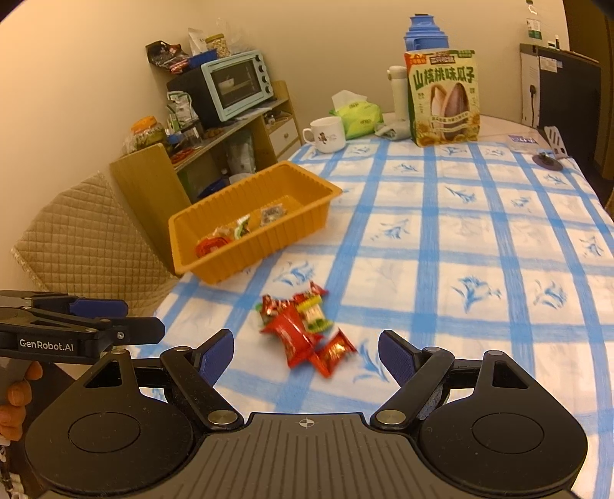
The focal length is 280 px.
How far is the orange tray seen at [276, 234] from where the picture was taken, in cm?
43.1 cm
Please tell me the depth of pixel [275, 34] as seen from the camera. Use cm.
113.3 cm
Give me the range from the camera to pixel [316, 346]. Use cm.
31.1 cm
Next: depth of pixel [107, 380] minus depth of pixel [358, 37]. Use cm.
-96.2 cm
